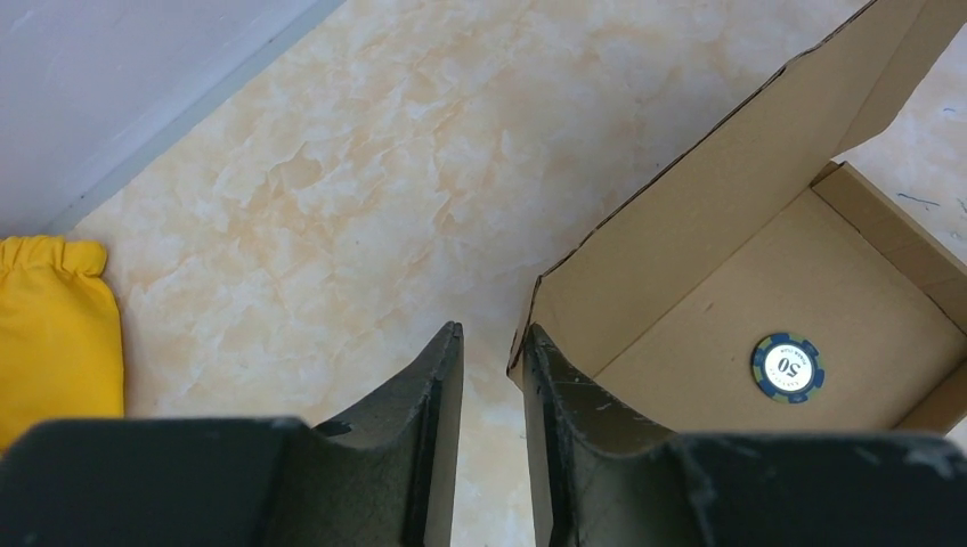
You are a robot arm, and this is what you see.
Question: the spot where the box near (760, 245) is: what camera-relative move (left/right, up/down, forward/back) gets the blue poker chip near (787, 361) there? Use centimetres. Count right and down and forward as positive.
Answer: (-0.7, -6.8, 1.7)

Question: Do you think the blue poker chip is narrow enough for the gripper fingers if they open to 6 cm? True or false?
Answer: True

